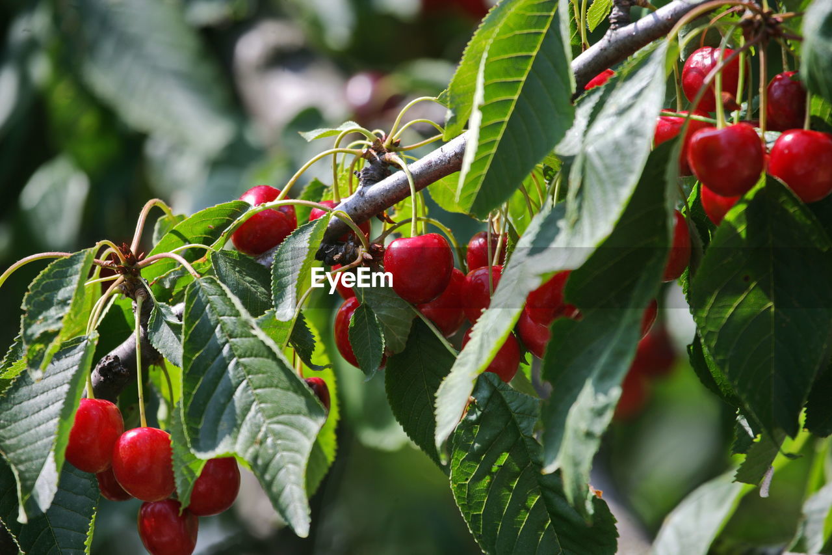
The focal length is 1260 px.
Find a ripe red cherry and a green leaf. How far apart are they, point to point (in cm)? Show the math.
Ripe red cherry: pixel (727, 158), depth ≈ 35.6 cm
Green leaf: pixel (247, 399), depth ≈ 38.2 cm
Difference in the image plane ≈ 15.5 cm
Depth difference = 38.2 − 35.6 = 2.6 cm
Distance = √(difference in the image plane² + depth difference²) = √(15.5² + 2.6²) = 15.7 cm
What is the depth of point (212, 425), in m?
0.380
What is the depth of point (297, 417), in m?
0.375
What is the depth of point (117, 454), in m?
0.432
